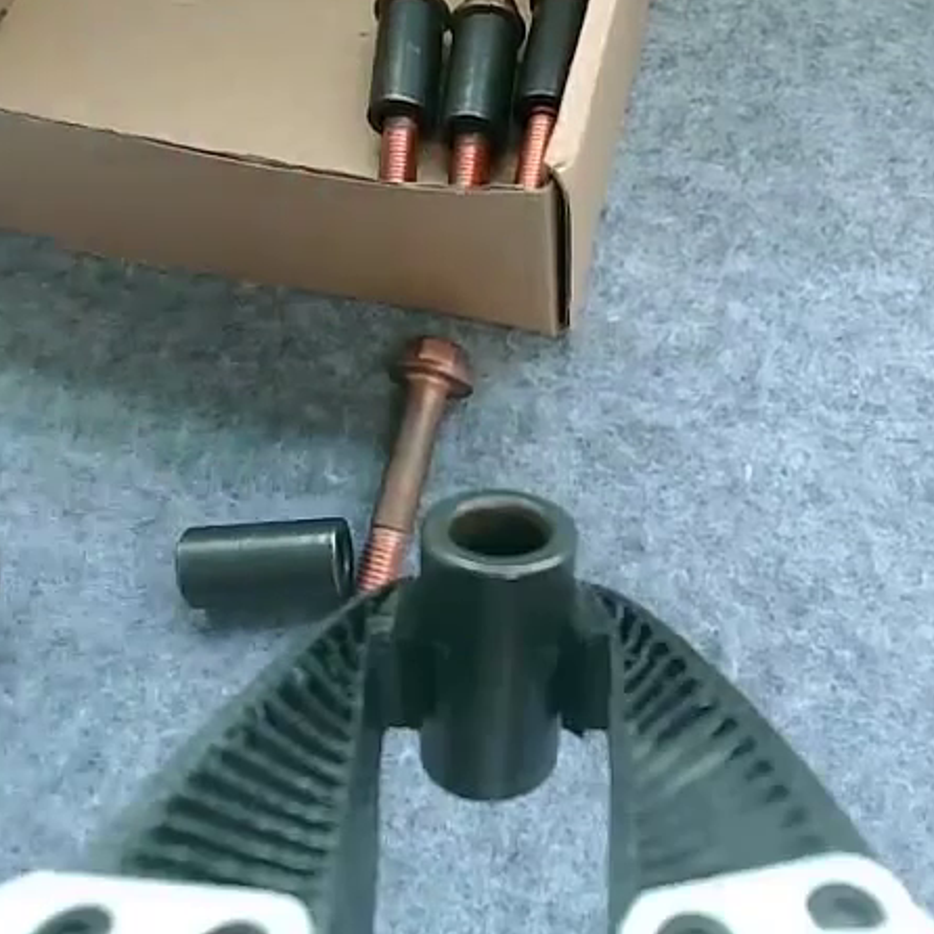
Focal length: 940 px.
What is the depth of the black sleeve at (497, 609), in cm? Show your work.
Actual size ≈ 3.9 cm
Opposite edges: (497, 491), (497, 801)
Size in the image = 801 - 491 = 310 px
Distance from the camera = focal length * actual size / size in the image = 940 * 3.9 / 310 = 11.8 cm
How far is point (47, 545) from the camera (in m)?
0.226
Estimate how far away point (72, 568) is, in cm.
22.4
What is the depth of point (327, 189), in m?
0.187
